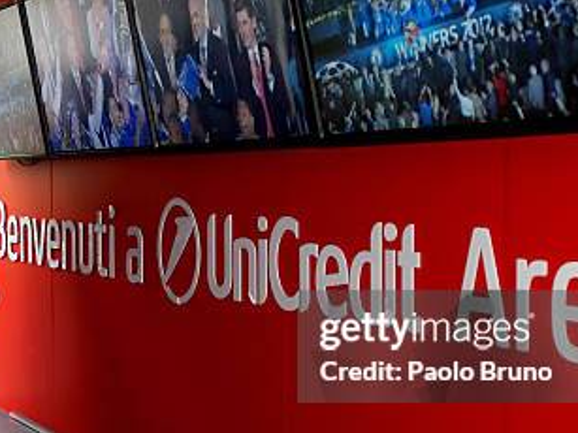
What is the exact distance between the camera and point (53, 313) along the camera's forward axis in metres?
6.28

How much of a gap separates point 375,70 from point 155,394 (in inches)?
86.0

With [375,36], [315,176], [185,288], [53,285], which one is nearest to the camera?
[375,36]

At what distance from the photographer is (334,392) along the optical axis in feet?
13.3

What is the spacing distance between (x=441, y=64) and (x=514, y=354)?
2.50 ft

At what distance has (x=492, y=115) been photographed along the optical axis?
10.3ft

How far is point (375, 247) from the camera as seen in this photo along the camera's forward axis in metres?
3.85

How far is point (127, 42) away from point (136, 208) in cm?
75

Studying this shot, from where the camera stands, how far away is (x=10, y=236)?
6.93 metres

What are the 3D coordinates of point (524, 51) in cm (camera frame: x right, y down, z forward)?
(53, -37, 296)

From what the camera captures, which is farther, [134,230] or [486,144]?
[134,230]

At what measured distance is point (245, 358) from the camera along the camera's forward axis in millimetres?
4519

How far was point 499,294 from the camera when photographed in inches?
133

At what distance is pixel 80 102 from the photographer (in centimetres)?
550

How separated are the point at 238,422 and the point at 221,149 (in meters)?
0.98

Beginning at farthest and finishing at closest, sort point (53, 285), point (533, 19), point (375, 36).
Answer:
point (53, 285) → point (375, 36) → point (533, 19)

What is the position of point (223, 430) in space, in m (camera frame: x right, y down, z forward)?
(-0.24, 0.78, 4.69)

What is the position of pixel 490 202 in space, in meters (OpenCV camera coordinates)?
(0.53, -0.04, 3.42)

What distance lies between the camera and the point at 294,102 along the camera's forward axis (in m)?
3.91

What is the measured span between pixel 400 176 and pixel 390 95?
38cm

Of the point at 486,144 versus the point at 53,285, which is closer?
the point at 486,144

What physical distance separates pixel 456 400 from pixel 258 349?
104 cm

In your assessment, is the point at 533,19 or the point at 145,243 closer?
the point at 533,19
